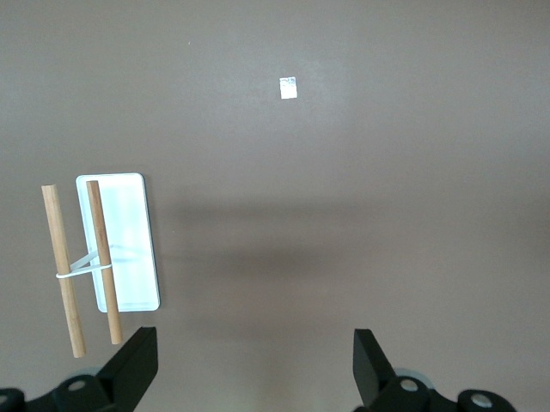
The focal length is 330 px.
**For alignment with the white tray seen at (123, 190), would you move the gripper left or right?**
left

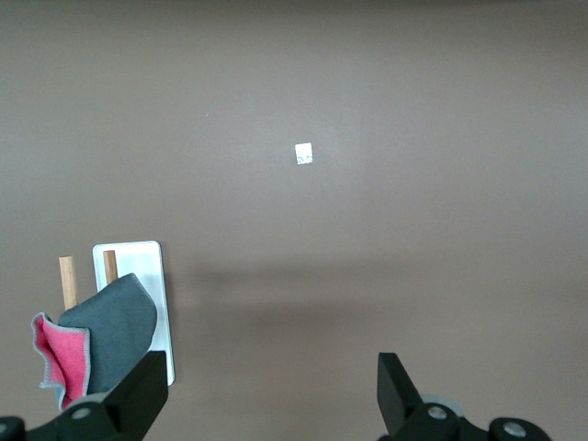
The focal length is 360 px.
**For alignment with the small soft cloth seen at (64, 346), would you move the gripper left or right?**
left

